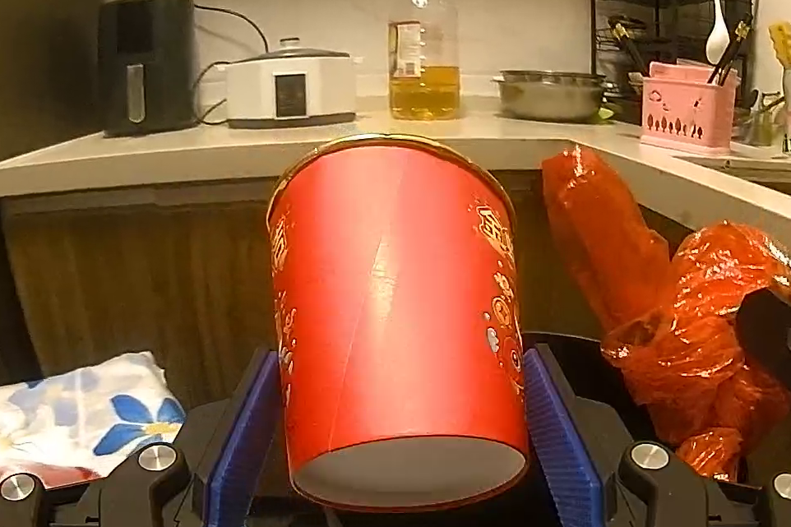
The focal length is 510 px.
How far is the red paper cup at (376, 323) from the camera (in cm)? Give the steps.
Real span ≈ 5.5 cm
Edges: (278, 330), (517, 313)
Apparent span = √((517 − 278)² + (330 − 313)²) = 240 px
Depth = focal length × real span ÷ apparent span = 510 × 5.5 ÷ 240 = 11.7 cm
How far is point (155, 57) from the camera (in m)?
0.936
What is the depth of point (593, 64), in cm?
128.5
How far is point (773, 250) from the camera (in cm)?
13.1
